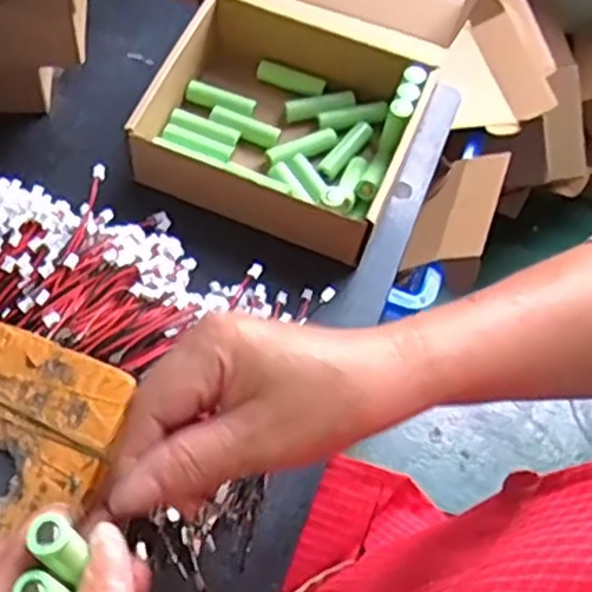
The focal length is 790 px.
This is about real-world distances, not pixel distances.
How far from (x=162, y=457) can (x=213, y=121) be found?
313mm

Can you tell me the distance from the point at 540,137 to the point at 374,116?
655 millimetres

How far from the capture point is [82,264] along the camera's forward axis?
41.7 centimetres

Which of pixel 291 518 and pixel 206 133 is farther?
pixel 206 133

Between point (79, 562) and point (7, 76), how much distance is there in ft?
1.178

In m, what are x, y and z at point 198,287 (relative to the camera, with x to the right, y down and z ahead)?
(-0.060, -0.005, 0.478)

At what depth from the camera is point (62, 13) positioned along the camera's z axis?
1.473ft

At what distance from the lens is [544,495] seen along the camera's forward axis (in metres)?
0.327

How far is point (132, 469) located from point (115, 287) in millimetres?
158

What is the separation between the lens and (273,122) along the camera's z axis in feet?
1.798

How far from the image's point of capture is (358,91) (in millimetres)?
562

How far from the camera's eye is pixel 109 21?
59.1 centimetres

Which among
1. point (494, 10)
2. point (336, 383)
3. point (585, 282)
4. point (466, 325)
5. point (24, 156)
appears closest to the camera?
point (336, 383)

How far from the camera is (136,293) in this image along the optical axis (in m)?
0.416

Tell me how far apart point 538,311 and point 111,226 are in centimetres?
24.1

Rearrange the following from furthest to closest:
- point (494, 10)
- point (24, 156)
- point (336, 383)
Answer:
point (494, 10), point (24, 156), point (336, 383)

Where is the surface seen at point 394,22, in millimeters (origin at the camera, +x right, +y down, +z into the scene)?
(78, -219, 645)

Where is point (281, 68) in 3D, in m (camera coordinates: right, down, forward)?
(-0.011, -0.161, 0.561)

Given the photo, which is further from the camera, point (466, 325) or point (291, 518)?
point (291, 518)

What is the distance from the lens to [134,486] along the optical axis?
27.8cm

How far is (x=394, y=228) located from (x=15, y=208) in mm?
239

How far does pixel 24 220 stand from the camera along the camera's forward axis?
0.417m

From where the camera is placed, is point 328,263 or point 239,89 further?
point 239,89
